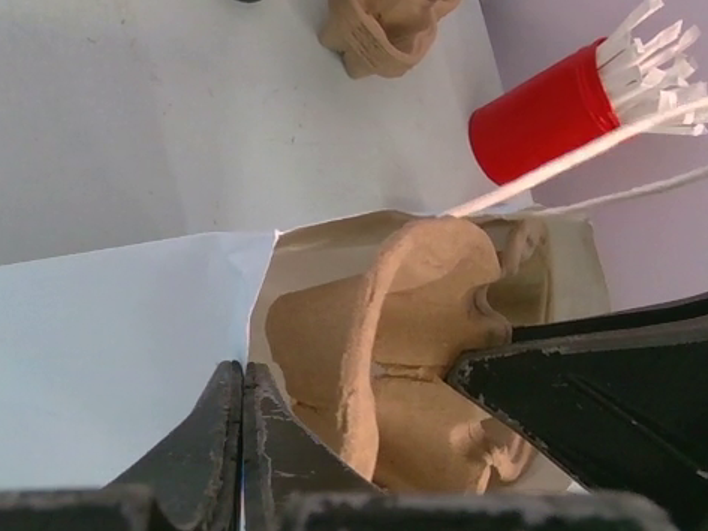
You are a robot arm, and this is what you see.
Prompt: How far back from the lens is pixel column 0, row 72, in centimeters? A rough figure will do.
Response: Roughly 42 cm.

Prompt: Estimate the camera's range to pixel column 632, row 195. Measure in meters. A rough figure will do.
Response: I'd estimate 0.82 m.

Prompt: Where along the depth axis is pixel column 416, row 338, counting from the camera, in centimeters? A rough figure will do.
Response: 22 cm.

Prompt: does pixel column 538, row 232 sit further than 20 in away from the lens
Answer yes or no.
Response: No

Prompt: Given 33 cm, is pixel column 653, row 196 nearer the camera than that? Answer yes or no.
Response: No

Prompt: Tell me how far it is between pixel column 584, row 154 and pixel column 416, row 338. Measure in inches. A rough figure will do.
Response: That's roughly 22 in.

